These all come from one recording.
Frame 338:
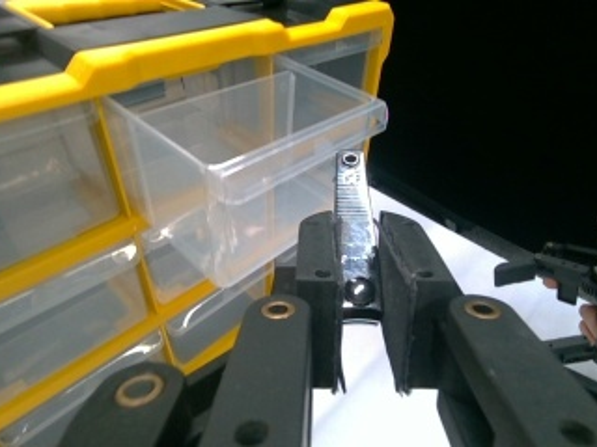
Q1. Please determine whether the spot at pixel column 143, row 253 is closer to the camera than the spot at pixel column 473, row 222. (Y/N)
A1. Y.

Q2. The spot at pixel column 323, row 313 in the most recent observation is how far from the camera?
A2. 80 millimetres.

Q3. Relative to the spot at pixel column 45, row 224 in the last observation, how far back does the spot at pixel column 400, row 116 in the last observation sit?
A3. 1228 millimetres.

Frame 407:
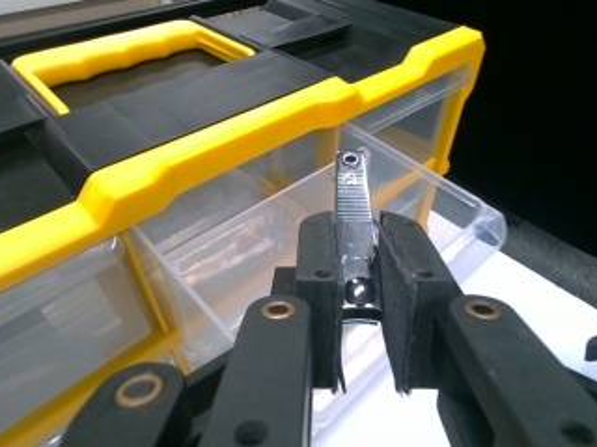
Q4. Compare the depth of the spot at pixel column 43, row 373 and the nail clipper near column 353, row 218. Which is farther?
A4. The spot at pixel column 43, row 373.

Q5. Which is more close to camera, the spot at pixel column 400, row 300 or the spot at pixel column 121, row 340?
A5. The spot at pixel column 400, row 300.

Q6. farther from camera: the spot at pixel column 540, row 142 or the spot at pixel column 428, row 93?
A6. The spot at pixel column 540, row 142.

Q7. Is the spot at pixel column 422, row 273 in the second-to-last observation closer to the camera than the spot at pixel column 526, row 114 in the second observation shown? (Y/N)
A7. Y.

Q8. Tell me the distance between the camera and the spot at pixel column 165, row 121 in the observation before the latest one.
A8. 222 millimetres.

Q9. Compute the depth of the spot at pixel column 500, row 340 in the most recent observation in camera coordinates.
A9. 61 millimetres.

